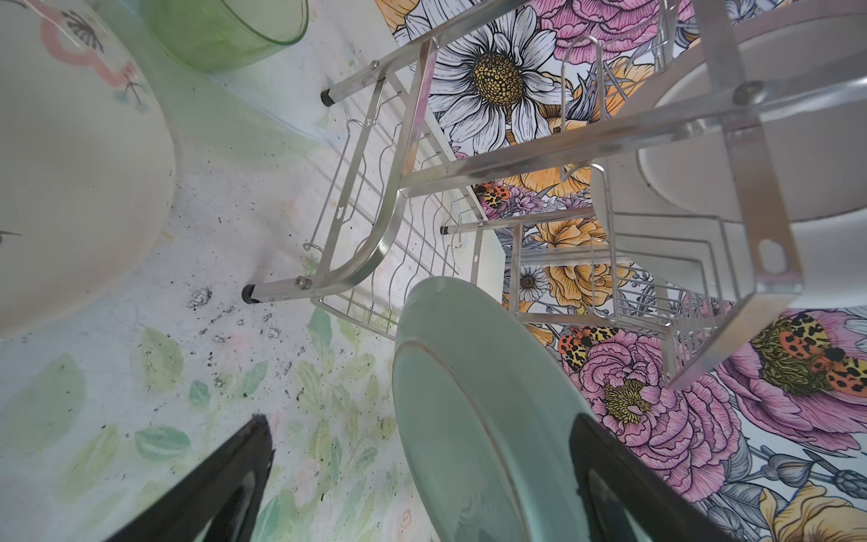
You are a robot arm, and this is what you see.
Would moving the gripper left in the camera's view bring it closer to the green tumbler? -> Yes.
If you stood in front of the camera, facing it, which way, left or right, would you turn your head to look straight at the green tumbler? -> Right.
